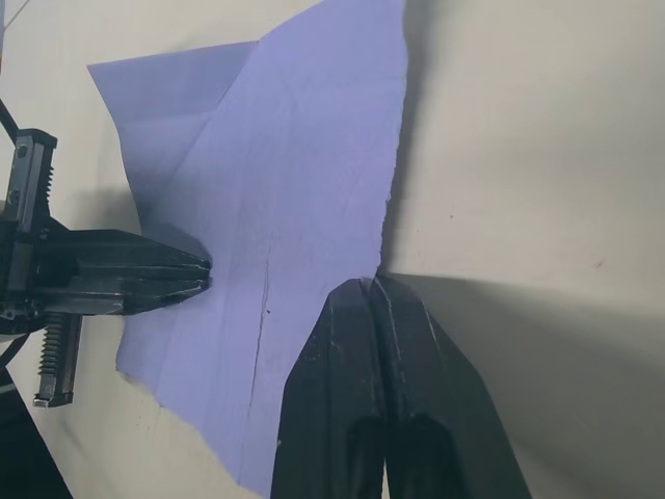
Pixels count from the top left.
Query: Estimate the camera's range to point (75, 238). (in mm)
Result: That's 160mm.
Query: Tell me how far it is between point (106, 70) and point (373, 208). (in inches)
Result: Just about 5.5in.
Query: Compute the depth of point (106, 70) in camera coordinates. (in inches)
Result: The depth is 6.6in.
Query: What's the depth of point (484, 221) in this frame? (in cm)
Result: Around 8.7cm.
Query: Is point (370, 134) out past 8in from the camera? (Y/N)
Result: N.
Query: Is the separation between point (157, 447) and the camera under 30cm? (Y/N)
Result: Y.
